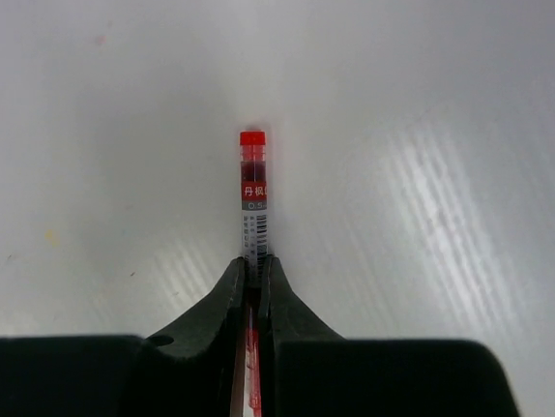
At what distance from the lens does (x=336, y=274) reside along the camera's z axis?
0.147 meters

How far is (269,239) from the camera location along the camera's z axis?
14.7 centimetres

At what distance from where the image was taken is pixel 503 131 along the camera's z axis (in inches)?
5.26

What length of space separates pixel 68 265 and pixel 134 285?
3.0 centimetres

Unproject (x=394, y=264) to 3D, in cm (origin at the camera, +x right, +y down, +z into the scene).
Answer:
(4.4, 2.1, 14.4)

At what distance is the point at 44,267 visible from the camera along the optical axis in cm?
15.9

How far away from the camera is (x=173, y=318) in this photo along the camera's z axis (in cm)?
15.7

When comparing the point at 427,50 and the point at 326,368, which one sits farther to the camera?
the point at 427,50

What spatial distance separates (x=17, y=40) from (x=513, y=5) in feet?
0.587

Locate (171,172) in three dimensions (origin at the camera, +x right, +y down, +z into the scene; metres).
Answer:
(-0.041, -0.014, 0.147)

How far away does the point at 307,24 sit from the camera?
0.134m

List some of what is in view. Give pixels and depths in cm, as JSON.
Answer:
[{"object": "thin red pen", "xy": [252, 190], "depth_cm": 14.1}]

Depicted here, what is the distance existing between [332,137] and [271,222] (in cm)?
3.8

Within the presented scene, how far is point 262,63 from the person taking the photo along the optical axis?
0.138 m

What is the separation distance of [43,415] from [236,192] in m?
0.119

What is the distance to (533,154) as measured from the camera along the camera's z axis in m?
0.134

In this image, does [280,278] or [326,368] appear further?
[280,278]
